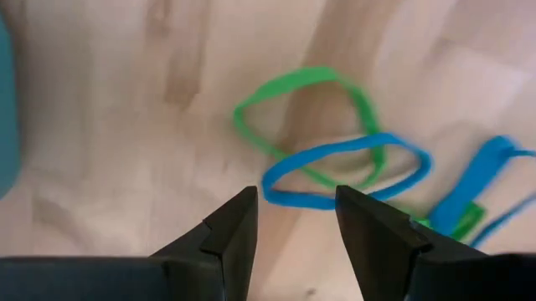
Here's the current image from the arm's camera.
Query: For alignment with the turquoise basket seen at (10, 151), how should the TCP move across and up or down in its own frame?
Result: The lateral and vertical move bringing the gripper in line with the turquoise basket is 111 millimeters to the left and 20 millimeters up.
